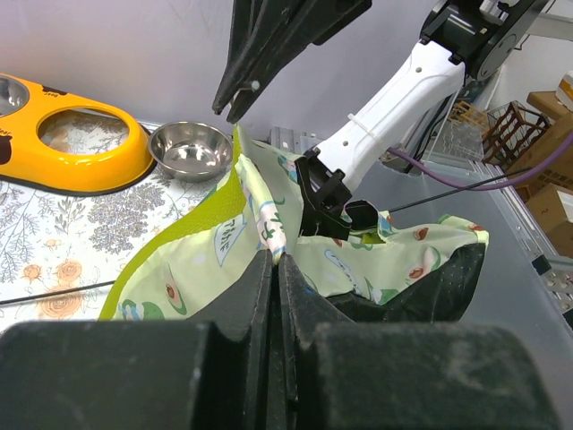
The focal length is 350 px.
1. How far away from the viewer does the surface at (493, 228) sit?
0.701 m
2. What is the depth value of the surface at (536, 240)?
0.704 m
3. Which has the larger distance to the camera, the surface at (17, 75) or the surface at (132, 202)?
the surface at (17, 75)
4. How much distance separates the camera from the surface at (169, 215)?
0.522 m
